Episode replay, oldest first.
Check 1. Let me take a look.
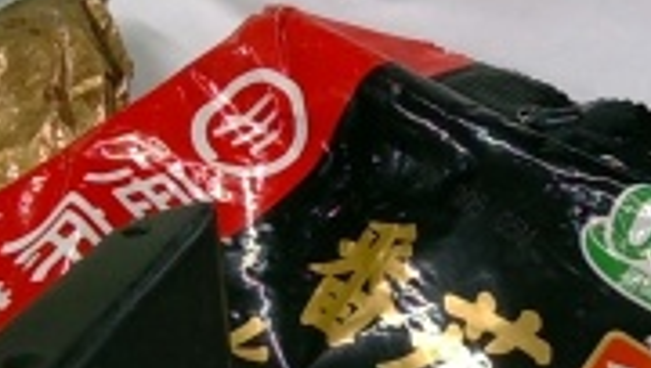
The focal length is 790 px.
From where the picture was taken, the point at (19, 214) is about 0.16 m away.
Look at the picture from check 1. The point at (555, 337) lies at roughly 0.12 m from the camera.
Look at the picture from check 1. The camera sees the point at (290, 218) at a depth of 0.16 m.
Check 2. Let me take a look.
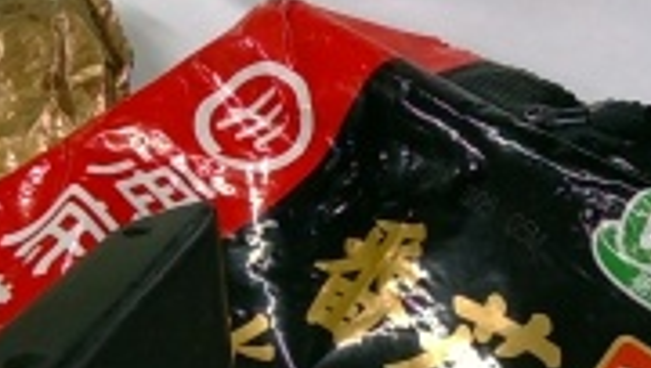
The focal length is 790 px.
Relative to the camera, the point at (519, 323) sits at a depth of 0.13 m.
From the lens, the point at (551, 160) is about 0.14 m away.
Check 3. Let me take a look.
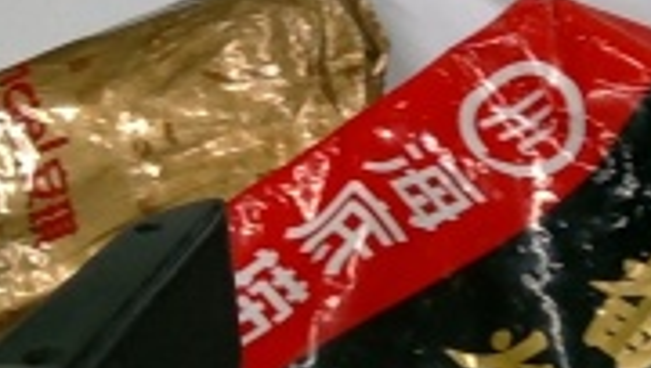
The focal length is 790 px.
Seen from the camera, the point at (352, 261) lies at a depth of 0.14 m.
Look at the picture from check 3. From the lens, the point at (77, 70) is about 0.19 m away.
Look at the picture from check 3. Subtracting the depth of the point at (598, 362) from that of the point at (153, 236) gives -0.04 m.
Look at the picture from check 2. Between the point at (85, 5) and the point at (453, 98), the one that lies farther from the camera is the point at (85, 5).
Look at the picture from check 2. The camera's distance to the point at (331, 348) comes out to 0.14 m.
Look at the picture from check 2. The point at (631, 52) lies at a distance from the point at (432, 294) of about 0.11 m.
